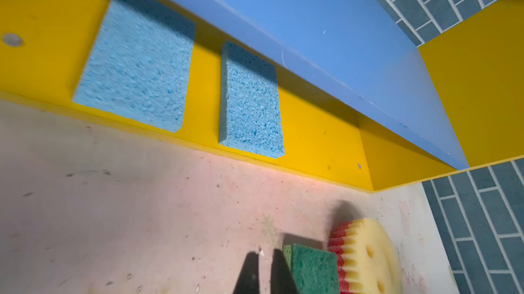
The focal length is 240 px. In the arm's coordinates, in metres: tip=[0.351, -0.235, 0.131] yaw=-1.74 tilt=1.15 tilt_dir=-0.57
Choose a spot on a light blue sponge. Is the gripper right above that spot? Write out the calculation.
Light blue sponge: at (135, 75)
Spot straight below the gripper: (149, 270)
Offset right in the picture ≈ -0.049 m
Offset up in the picture ≈ 0.127 m
Picture right, in the arm's axes = (cos(yaw), sin(yaw)) = (cos(-1.74), sin(-1.74)) = (-0.168, -0.986)
Picture up, in the arm's axes = (-sin(yaw), cos(yaw)) = (0.986, -0.168)
Move = offset right · picture right + offset up · picture up = -0.049 · (-0.168, -0.986) + 0.127 · (0.986, -0.168) = (0.133, 0.027) m
Goal = tip + move = (0.351, -0.235) + (0.133, 0.027) = (0.484, -0.208) m
Length of the move = √(0.133² + 0.027²) = 0.136 m
Lined up (within 0.02 m)? 0.136 ≥ 0.02, so no
